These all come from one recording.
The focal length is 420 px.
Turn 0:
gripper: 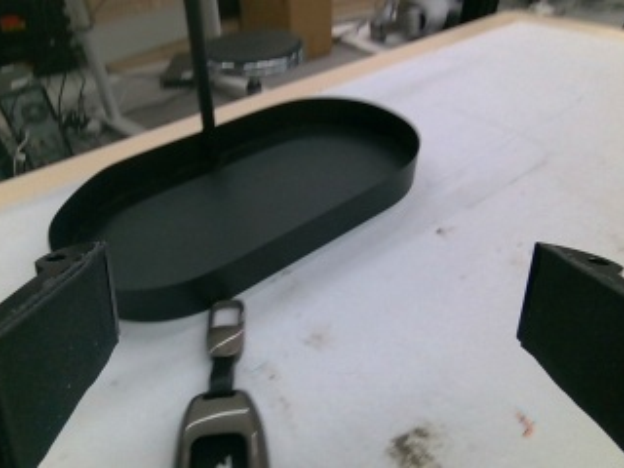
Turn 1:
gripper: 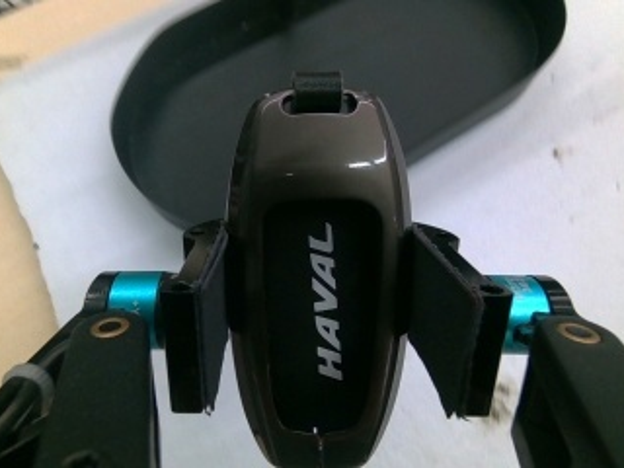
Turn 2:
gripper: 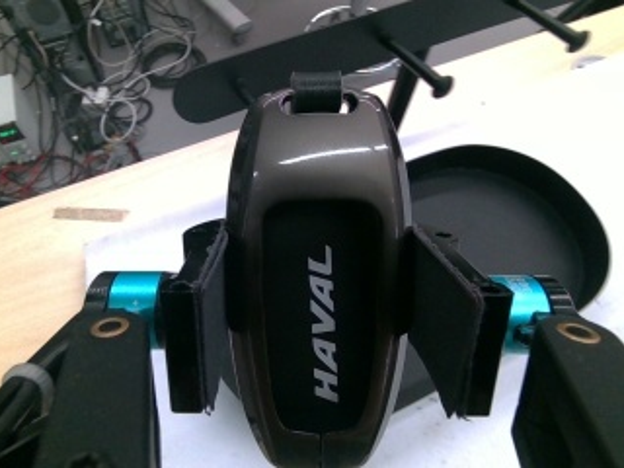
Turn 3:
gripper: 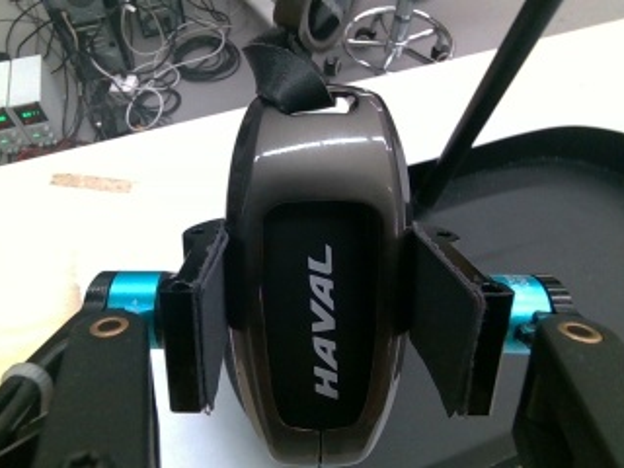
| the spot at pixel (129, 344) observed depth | 6 centimeters |
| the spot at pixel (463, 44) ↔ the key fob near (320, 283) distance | 164 centimeters |
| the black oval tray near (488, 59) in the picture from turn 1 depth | 30 centimeters |
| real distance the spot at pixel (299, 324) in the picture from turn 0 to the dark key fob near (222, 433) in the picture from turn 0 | 8 centimeters |
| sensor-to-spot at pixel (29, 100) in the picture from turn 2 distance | 131 centimeters |
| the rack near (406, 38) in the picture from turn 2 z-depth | 18 centimeters |
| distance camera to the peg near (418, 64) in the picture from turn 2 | 17 centimeters |
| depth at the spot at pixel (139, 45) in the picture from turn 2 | 147 centimeters |
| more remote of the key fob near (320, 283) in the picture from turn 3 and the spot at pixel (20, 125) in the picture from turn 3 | the spot at pixel (20, 125) in the picture from turn 3 |
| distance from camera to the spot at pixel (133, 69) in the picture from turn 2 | 142 centimeters |
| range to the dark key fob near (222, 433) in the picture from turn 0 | 18 centimeters |
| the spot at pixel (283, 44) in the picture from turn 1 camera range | 29 centimeters |
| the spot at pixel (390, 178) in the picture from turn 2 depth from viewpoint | 8 centimeters |
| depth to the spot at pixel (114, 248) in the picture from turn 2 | 33 centimeters |
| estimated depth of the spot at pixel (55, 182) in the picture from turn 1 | 25 centimeters |
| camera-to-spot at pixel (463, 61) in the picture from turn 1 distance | 30 centimeters |
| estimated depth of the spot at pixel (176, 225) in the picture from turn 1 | 24 centimeters |
